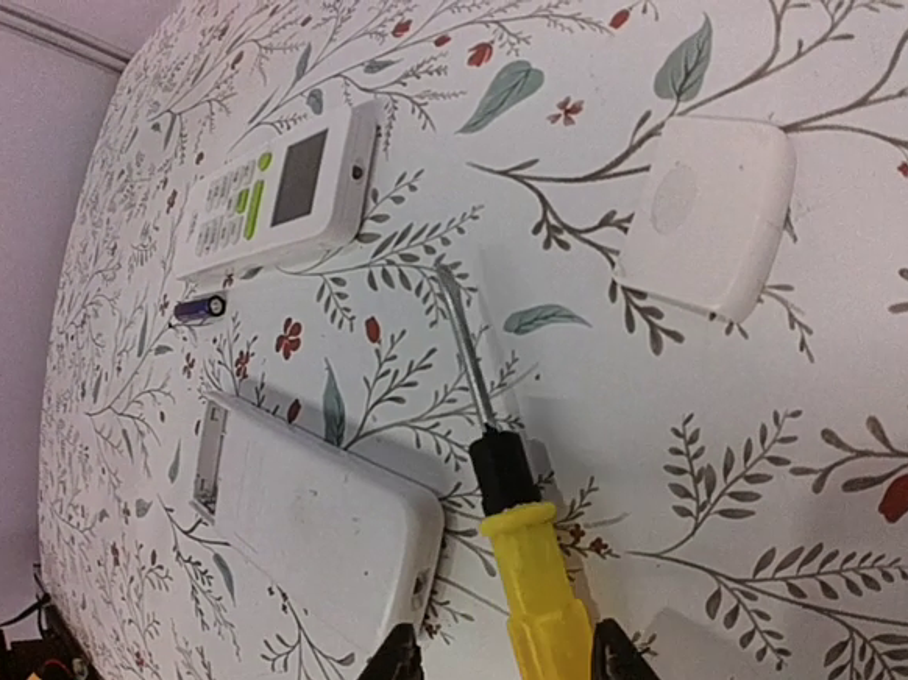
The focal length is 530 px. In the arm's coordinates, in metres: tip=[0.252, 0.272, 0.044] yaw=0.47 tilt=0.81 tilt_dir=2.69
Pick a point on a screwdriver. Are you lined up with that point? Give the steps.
Screwdriver: at (548, 619)
Spot straight below the gripper: (523, 634)
Error right in the picture ≈ 0.005 m
Error up in the picture ≈ 0.003 m
Picture right, in the arm's axes = (cos(yaw), sin(yaw)) = (cos(0.47), sin(0.47)) = (0.892, 0.453)
Picture up, in the arm's axes = (-sin(yaw), cos(yaw)) = (-0.453, 0.892)
Move = error right × picture right + error up × picture up = 0.005 × (0.892, 0.453) + 0.003 × (-0.453, 0.892) = (0.003, 0.005) m
Goal = tip + move = (0.252, 0.272) + (0.003, 0.005) = (0.255, 0.277) m
Distance to move = √(0.003² + 0.005²) = 0.006 m
Lined up (within 0.02 m)? 0.006 < 0.02, so yes
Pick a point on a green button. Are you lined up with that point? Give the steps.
Green button: at (261, 186)
Spot straight below the gripper: (523, 634)
Error right in the picture ≈ -0.125 m
Error up in the picture ≈ 0.149 m
Picture right, in the arm's axes = (cos(yaw), sin(yaw)) = (cos(0.47), sin(0.47)) = (0.892, 0.453)
Picture up, in the arm's axes = (-sin(yaw), cos(yaw)) = (-0.453, 0.892)
Move = error right × picture right + error up × picture up = -0.125 × (0.892, 0.453) + 0.149 × (-0.453, 0.892) = (-0.179, 0.076) m
Goal = tip + move = (0.252, 0.272) + (-0.179, 0.076) = (0.073, 0.348) m
Distance to move = √((-0.179)² + 0.076²) = 0.194 m
Lined up (within 0.02 m)? 0.194 ≥ 0.02, so no
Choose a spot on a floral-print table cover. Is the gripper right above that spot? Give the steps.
Floral-print table cover: at (769, 482)
Spot straight below the gripper: (523, 634)
Error right in the picture ≈ 0.047 m
Error up in the picture ≈ 0.028 m
Picture right, in the arm's axes = (cos(yaw), sin(yaw)) = (cos(0.47), sin(0.47)) = (0.892, 0.453)
Picture up, in the arm's axes = (-sin(yaw), cos(yaw)) = (-0.453, 0.892)
Move = error right × picture right + error up × picture up = 0.047 × (0.892, 0.453) + 0.028 × (-0.453, 0.892) = (0.029, 0.046) m
Goal = tip + move = (0.252, 0.272) + (0.029, 0.046) = (0.281, 0.318) m
Distance to move = √(0.029² + 0.046²) = 0.054 m
Lined up (within 0.02 m)? 0.054 ≥ 0.02, so no
